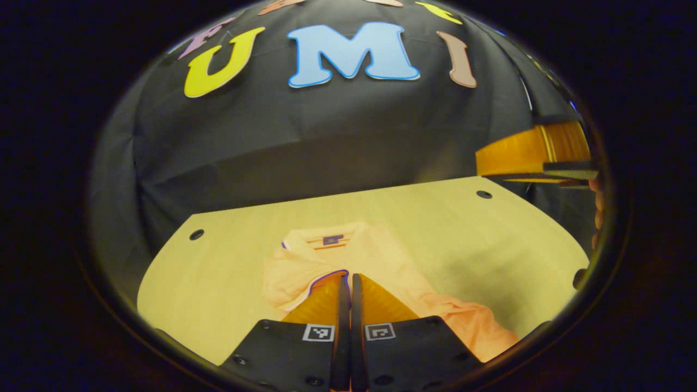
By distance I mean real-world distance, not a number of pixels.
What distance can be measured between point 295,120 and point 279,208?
0.294 metres

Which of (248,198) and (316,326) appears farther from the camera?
(248,198)

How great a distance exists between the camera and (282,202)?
52.1 centimetres

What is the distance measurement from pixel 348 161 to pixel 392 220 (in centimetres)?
24.0

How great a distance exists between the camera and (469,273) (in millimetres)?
215

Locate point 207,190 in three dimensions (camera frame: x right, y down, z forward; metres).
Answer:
(-0.525, -0.037, 0.498)

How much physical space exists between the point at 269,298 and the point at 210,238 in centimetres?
30.9

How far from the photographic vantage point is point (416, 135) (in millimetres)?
482

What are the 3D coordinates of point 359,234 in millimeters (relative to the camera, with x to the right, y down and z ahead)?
(24, 78, 335)

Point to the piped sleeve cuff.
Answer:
(326,276)

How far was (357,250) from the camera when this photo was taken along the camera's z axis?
0.975 feet

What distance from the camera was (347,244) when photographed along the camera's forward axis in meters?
0.316

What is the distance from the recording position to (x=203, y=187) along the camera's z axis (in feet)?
1.603

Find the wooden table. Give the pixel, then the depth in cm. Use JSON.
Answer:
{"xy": [490, 239], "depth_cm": 27.1}

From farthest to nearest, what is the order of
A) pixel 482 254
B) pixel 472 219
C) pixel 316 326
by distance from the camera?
pixel 472 219
pixel 482 254
pixel 316 326

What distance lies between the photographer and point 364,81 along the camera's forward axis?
384mm

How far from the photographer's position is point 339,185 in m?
0.545

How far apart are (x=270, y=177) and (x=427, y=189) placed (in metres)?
0.497

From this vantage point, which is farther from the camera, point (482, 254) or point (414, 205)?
point (414, 205)
